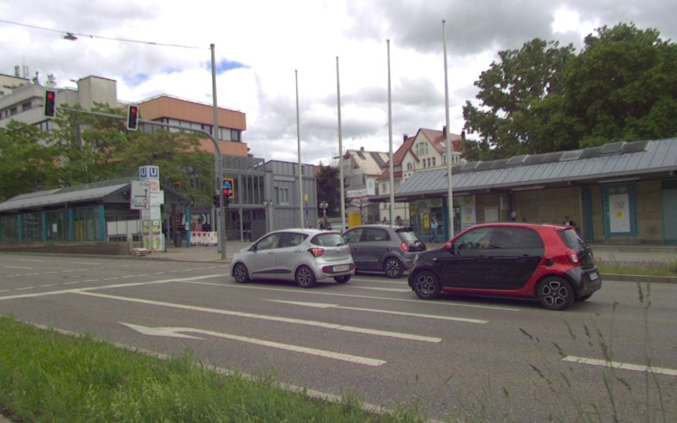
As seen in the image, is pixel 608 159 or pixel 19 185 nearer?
pixel 608 159

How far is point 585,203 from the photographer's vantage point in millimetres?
27077

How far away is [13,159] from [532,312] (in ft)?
195

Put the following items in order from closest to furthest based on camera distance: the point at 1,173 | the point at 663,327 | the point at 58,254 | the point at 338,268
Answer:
the point at 663,327 < the point at 338,268 < the point at 58,254 < the point at 1,173

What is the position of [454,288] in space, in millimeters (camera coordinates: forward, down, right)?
(10739, 1458, 2244)

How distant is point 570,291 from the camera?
376 inches

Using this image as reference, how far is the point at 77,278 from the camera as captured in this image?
1781cm

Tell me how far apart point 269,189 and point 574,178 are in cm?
3723

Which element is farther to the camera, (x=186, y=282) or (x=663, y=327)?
(x=186, y=282)

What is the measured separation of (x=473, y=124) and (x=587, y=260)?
196 ft

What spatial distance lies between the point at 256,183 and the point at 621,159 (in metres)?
39.6

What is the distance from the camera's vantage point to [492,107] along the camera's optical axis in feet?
224

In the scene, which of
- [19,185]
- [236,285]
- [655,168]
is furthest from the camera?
[19,185]

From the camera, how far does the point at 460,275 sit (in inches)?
417

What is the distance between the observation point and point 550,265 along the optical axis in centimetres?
972

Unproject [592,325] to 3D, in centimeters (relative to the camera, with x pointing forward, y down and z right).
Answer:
(818, 163, 372)

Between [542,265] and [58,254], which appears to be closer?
[542,265]

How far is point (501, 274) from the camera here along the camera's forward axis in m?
10.2

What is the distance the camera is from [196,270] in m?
20.4

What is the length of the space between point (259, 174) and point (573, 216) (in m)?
36.1

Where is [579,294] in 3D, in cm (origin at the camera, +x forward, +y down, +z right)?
(948, 138, 408)

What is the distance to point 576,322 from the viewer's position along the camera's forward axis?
8359 mm

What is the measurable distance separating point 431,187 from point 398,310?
24989mm
